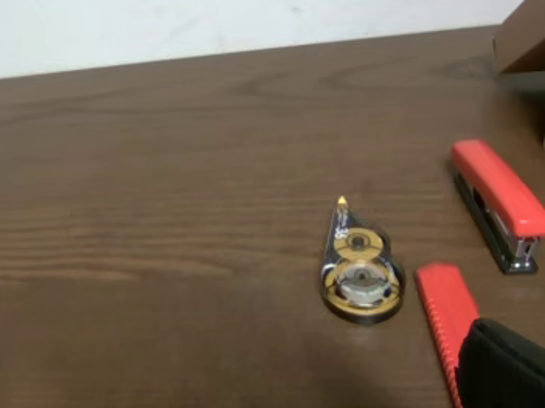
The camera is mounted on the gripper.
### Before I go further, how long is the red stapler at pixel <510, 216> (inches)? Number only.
3.5

